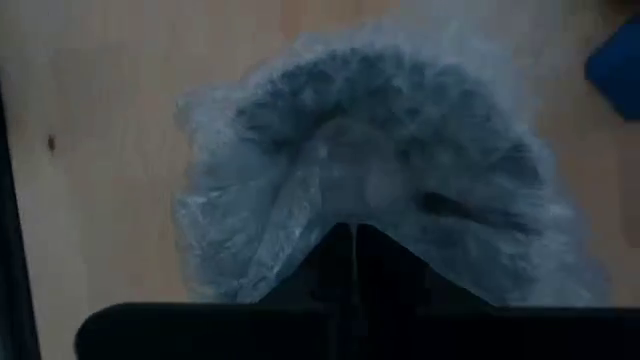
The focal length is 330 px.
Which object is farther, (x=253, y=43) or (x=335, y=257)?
(x=253, y=43)

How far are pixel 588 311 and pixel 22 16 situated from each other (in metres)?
0.256

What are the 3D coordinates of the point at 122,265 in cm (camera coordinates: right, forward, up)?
(-11.0, 17.8, -4.6)

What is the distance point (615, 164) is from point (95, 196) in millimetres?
286

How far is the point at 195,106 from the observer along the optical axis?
0.571 ft

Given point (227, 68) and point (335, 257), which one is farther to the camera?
point (227, 68)

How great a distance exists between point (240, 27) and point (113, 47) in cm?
7.0

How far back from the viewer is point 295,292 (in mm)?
61

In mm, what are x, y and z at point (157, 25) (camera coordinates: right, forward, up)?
(-88, 173, 84)

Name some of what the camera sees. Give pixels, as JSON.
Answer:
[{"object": "bubble wrap", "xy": [380, 171]}]

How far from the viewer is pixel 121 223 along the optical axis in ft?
0.580

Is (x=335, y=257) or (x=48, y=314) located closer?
(x=335, y=257)

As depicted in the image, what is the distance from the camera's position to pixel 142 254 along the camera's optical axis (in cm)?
17.7

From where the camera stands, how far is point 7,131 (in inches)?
6.90

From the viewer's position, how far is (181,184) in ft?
0.578

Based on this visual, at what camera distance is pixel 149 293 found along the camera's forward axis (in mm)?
178

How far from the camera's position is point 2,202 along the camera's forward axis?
175 millimetres

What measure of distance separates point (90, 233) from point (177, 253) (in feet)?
0.162
